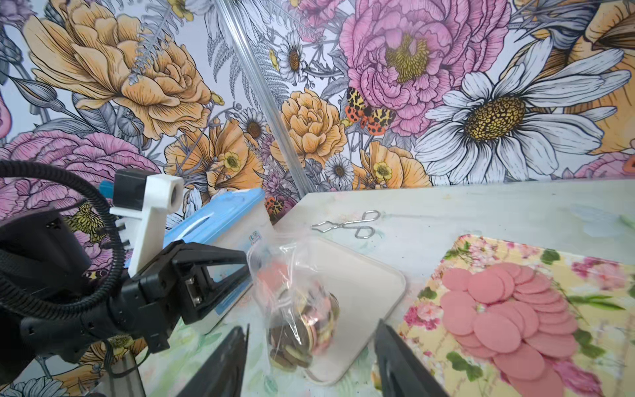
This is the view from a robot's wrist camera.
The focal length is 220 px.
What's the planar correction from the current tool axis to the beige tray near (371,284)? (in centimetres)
right 11, then down 21

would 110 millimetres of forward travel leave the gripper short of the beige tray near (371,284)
Yep

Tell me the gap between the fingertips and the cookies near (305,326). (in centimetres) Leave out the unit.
13

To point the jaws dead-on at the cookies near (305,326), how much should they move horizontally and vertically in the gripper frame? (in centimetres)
left 1, then down 10

